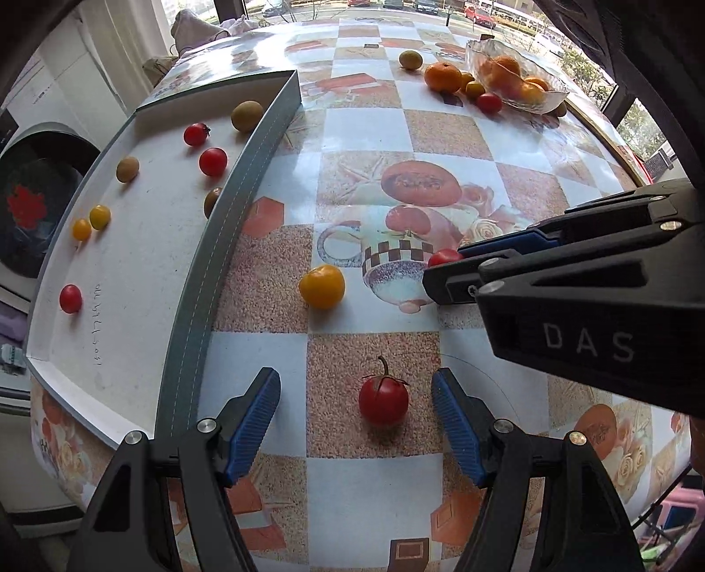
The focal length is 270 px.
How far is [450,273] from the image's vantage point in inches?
4.33

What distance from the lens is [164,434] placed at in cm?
8.8

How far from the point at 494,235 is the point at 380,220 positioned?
0.072 metres

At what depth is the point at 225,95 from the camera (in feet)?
0.597

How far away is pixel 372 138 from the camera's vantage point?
0.578 feet

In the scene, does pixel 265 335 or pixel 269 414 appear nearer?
pixel 269 414

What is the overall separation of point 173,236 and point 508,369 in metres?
0.219

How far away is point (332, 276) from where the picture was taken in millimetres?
124

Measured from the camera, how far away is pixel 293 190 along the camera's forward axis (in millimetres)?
161

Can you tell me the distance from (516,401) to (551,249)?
9.5 cm

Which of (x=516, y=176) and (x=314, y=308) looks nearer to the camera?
(x=314, y=308)

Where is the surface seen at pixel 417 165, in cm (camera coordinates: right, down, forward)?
(4.2, -9.3, 16.7)

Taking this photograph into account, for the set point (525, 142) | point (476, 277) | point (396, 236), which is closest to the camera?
point (476, 277)

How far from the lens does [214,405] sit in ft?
0.397

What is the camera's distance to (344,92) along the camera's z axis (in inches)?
7.92

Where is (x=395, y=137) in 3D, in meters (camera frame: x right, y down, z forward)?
(0.031, -0.123, 0.177)

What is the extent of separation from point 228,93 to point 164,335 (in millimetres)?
225
